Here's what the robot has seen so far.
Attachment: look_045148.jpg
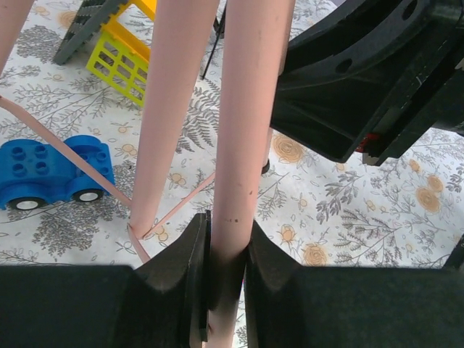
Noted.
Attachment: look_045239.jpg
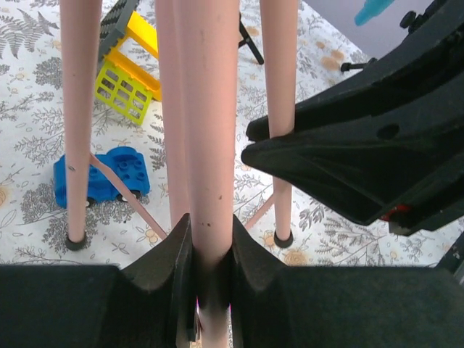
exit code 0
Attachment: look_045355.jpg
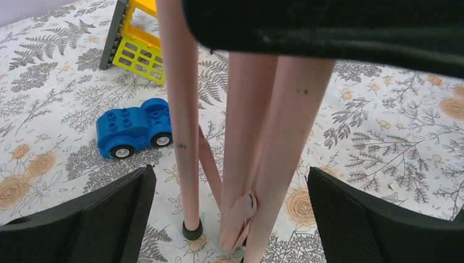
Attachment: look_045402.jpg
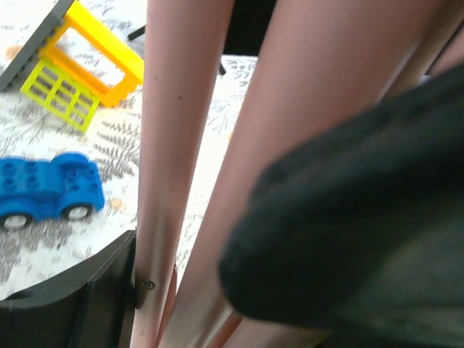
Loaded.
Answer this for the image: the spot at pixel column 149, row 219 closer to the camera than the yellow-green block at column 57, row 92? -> yes
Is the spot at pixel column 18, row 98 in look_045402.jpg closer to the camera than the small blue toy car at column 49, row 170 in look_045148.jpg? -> no
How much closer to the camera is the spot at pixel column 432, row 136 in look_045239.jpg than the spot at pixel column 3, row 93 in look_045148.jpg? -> 19.4 cm
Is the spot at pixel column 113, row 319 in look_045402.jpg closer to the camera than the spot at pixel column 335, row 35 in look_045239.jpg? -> yes
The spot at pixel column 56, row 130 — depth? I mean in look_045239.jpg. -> 36.3 cm
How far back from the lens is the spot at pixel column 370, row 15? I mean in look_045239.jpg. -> 52.4 cm
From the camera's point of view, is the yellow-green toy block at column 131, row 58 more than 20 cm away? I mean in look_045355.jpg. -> yes
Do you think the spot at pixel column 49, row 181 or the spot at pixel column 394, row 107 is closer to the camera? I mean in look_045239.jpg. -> the spot at pixel column 394, row 107
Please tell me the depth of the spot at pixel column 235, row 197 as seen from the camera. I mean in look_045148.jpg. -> 8.8 cm
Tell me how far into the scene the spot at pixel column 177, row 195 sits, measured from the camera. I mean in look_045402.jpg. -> 7.8 cm
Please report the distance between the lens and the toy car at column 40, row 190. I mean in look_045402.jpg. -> 23.2 cm
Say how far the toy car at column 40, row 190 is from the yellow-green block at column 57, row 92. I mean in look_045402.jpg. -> 12.7 cm
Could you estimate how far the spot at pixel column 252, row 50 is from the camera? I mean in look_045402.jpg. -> 6.1 cm
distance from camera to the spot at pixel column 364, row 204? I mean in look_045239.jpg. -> 17.4 cm
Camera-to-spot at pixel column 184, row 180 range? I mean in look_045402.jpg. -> 7.5 cm
